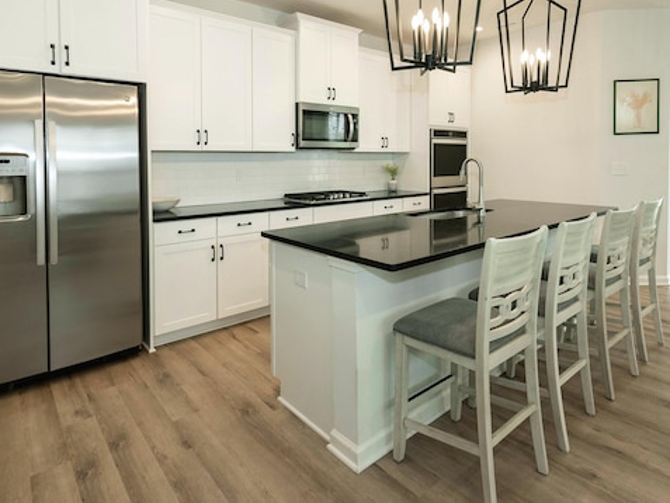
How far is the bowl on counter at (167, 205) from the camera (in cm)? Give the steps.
Edges: (151, 203), (180, 202)
Actual size: about 21.3 cm
Apparent size = sqrt((180 - 151)^2 + (203 - 202)^2) = 29 px
Focal length: about 470 px
Depth = focal length * actual size / apparent size = 470 * 21.3 / 29 = 345.2 cm
